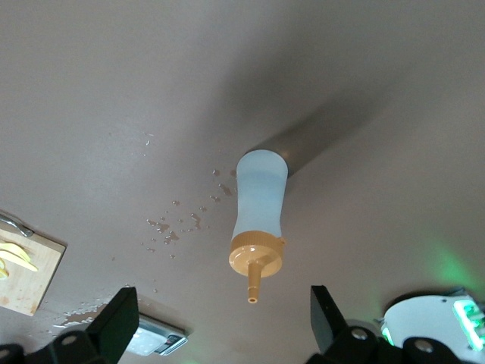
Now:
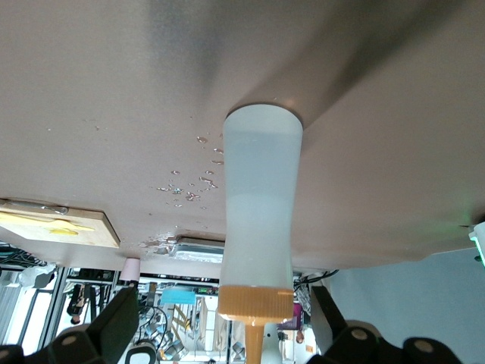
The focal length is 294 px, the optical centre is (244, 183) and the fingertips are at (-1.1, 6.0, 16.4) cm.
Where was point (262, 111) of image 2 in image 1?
[269, 155]
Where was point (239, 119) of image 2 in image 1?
[254, 157]
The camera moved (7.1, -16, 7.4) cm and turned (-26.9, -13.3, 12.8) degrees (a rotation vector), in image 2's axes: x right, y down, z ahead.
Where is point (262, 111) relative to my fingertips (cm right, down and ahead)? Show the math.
Match in image 1: (269, 155)
Lens distortion: small
Without the rotation = (269, 155) rotated by (26.9, 13.3, -12.8) degrees = (326, -24)
Disparity in y = -24 − 111 = -135 px
Pixels from centre = -24 − 183 = -207 px
Depth = (focal length × move down − pixels from centre × move ahead) ÷ disparity = (294 × (-16) − (-207) × 7.4) ÷ (-135) = (-4704 − (-1531.8)) ÷ (-135) = -3172.2 ÷ (-135) = 23.5 cm
Right of the camera = (x − centre x) × depth ÷ focal length = (262 − 244) × 23.5 ÷ 294 = 1.4 cm
Down from the camera = (y − centre y) × depth ÷ focal length = (111 − 183) × 23.5 ÷ 294 = -5.8 cm
From the fingertips = (right, down, depth) − fingertips = (1.4, -5.8, 23.5) − (-1.1, 6.0, 16.4) = (2.5, -11.8, 7.1) cm
Between the fingers? no
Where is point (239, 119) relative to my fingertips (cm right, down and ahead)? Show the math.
Match in image 1: (254, 157)
Lens distortion: small
Without the rotation = (254, 157) rotated by (26.9, 13.3, -12.8) degrees = (308, -15)
Disparity in y = -15 − 119 = -134 px
Pixels from centre = -15 − 183 = -198 px
Depth = (focal length × move down − pixels from centre × move ahead) ÷ disparity = (294 × (-16) − (-198) × 7.4) ÷ (-134) = (-4704 − (-1465.2)) ÷ (-134) = -3238.8 ÷ (-134) = 24.2 cm
Right of the camera = (x − centre x) × depth ÷ focal length = (239 − 244) × 24.2 ÷ 294 = -0.4 cm
Down from the camera = (y − centre y) × depth ÷ focal length = (119 − 183) × 24.2 ÷ 294 = -5.3 cm
From the fingertips = (right, down, depth) − fingertips = (-0.4, -5.3, 24.2) − (-1.1, 6.0, 16.4) = (0.7, -11.3, 7.8) cm
Between the fingers? no
